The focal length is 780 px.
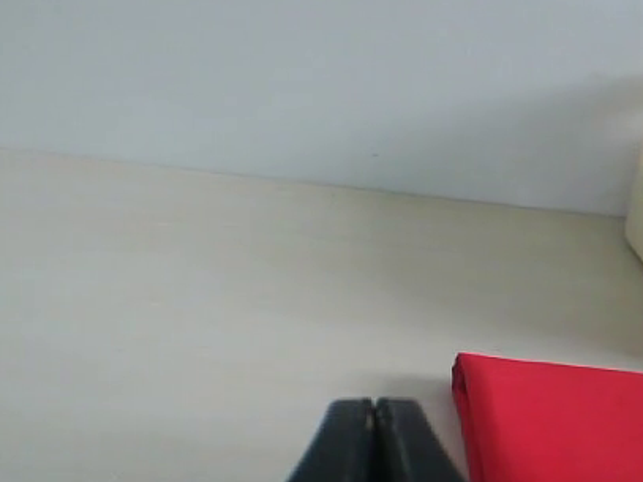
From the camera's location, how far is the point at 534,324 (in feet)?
1.604

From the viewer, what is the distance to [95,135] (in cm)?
66.2

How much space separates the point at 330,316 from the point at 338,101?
21.3 cm

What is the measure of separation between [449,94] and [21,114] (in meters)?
0.350

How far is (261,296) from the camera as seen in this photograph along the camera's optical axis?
1.631ft

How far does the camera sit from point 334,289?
51.0cm

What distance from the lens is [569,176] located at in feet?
2.079

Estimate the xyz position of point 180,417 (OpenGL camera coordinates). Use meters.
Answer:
(-0.070, -0.088, -0.392)

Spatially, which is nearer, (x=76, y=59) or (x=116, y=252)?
(x=116, y=252)

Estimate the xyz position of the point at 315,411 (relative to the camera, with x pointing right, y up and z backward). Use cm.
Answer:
(-0.3, -8.8, -40.1)

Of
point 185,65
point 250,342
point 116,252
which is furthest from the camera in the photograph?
point 185,65

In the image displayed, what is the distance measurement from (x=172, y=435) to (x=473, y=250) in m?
0.280

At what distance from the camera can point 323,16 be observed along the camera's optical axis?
59.2 cm

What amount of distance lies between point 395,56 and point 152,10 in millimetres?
188

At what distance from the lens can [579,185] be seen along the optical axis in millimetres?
637

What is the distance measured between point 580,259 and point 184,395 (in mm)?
318

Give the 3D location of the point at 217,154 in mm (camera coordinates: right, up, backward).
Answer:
(-87, 73, -658)

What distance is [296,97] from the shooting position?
2.054ft

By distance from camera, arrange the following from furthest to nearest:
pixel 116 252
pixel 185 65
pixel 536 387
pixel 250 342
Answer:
1. pixel 185 65
2. pixel 116 252
3. pixel 250 342
4. pixel 536 387

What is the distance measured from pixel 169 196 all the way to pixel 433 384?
289 millimetres

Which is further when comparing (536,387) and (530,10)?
(530,10)

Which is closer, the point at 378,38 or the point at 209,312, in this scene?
the point at 209,312

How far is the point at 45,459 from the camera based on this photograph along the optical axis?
1.195ft
